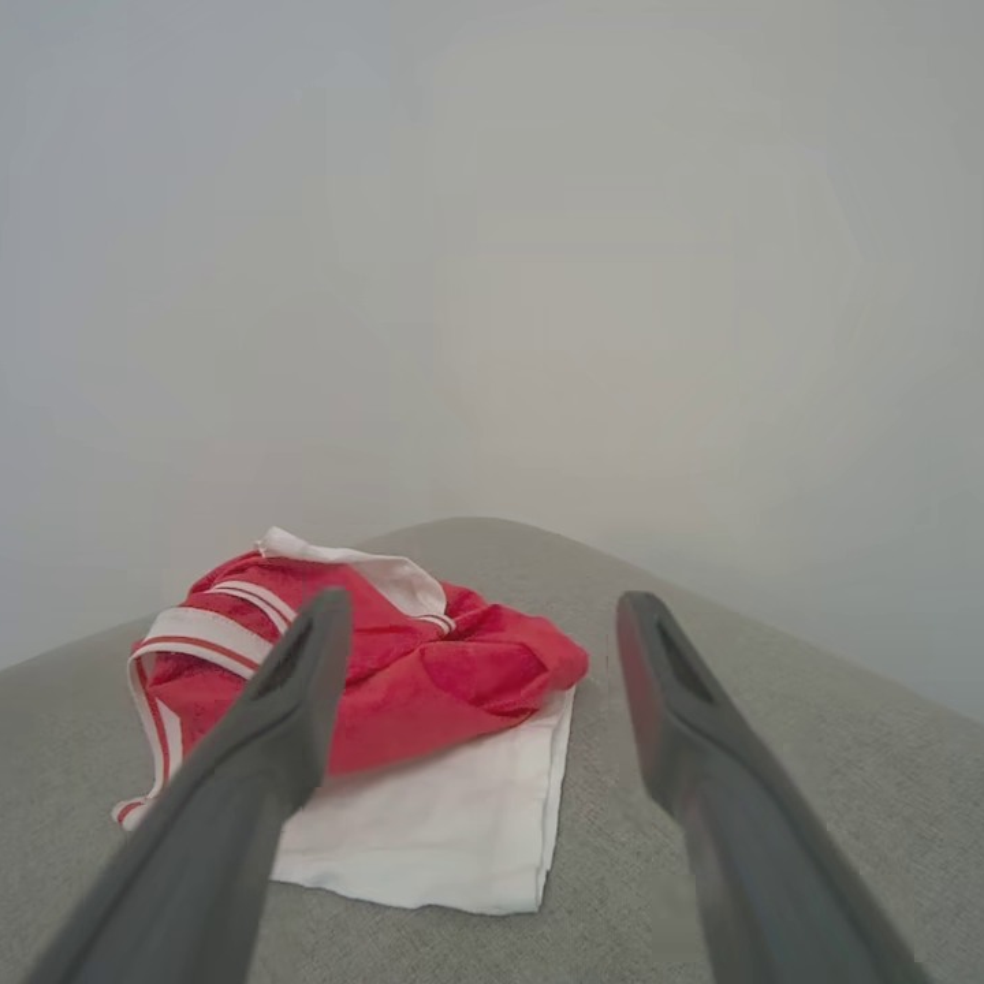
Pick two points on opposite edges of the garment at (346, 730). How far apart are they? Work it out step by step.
True span ≈ 14.4 cm
Edges: (311, 884), (387, 557)
Apparent span = √((387 - 311)² + (884 - 557)²) = 336 px
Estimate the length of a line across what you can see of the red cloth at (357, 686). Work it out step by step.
True span ≈ 8.7 cm
Edges: (344, 773), (374, 585)
Apparent span = √((374 - 344)² + (773 - 585)²) = 190 px
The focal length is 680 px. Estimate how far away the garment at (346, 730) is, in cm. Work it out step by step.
Depth = focal length × true span / apparent span = 680 × 14.4 / 336 = 29.1 cm
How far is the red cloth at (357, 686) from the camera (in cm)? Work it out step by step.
Depth = focal length × true span / apparent span = 680 × 8.7 / 190 = 31.1 cm
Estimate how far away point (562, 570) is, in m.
0.46
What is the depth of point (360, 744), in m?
0.28
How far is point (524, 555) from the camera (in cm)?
48.2
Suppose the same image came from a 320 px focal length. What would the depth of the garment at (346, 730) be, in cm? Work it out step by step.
Depth = focal length × true span / apparent span = 320 × 14.4 / 336 = 13.7 cm
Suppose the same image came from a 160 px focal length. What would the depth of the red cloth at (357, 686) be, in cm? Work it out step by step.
Depth = focal length × true span / apparent span = 160 × 8.7 / 190 = 7.3 cm
